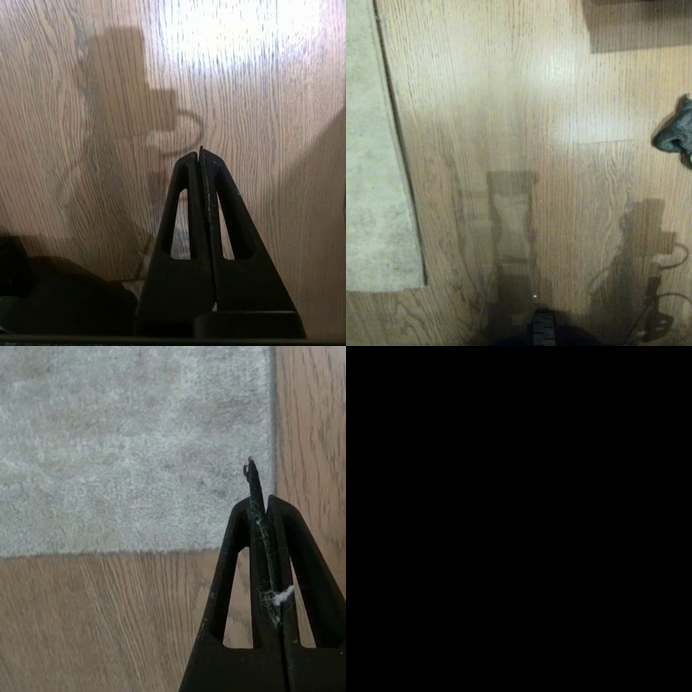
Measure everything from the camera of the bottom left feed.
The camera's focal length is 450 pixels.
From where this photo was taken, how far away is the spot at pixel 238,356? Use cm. roughly 41.6 cm
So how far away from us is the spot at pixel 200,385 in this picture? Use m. roughly 0.429 m
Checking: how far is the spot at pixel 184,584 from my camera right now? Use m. roughly 0.530 m
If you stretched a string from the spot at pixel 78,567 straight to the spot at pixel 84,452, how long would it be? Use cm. roughly 14.2 cm
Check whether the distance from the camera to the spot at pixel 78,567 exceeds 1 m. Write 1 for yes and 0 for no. 0
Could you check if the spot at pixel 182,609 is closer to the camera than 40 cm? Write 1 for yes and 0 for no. 0
